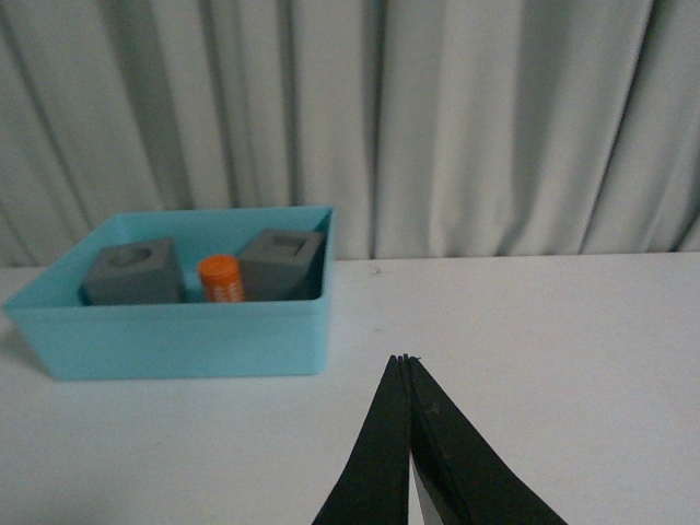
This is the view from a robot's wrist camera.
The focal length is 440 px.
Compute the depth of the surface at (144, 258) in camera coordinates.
55.7 centimetres

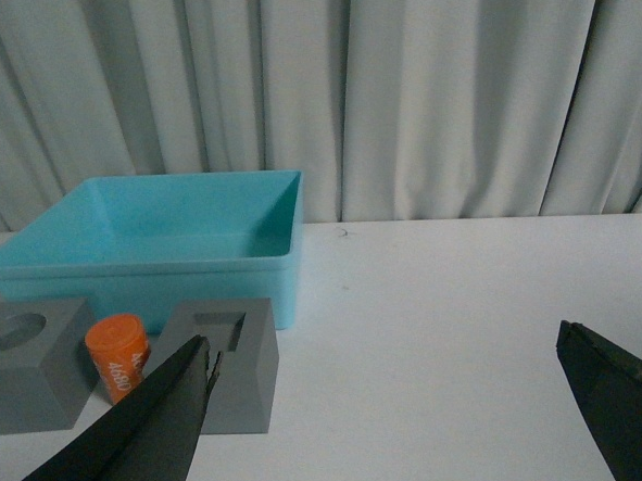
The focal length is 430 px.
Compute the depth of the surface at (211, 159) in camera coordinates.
63.6 centimetres

